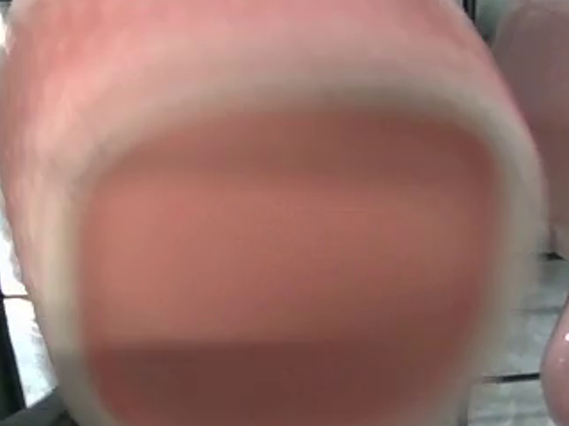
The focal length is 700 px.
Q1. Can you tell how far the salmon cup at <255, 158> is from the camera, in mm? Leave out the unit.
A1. 75

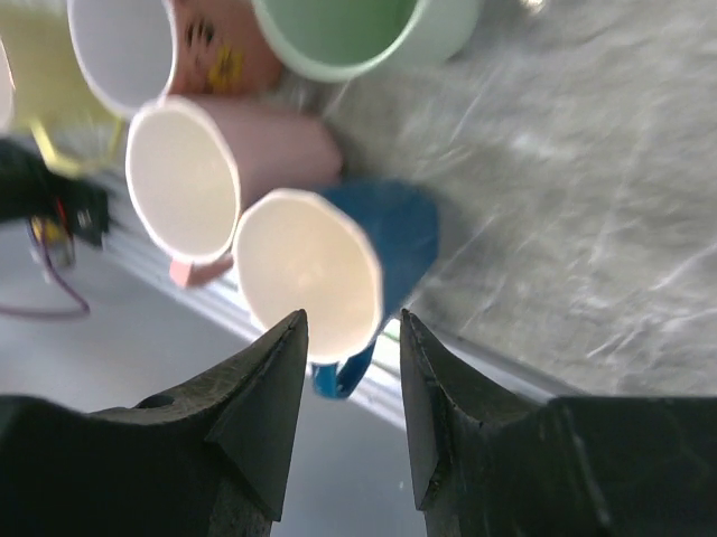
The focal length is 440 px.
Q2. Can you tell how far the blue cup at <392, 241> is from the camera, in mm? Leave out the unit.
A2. 199

